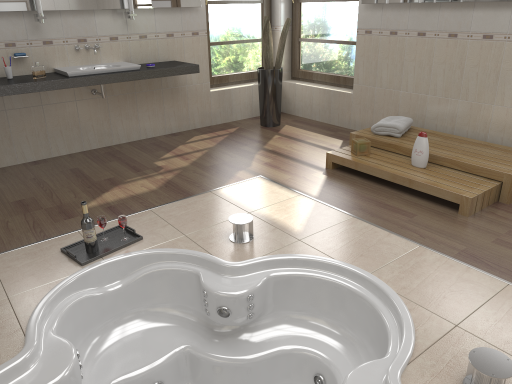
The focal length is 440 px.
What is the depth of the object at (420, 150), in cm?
336.4
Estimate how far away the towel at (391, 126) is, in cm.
404.5
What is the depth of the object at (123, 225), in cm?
267.7
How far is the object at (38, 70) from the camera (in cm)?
369.3
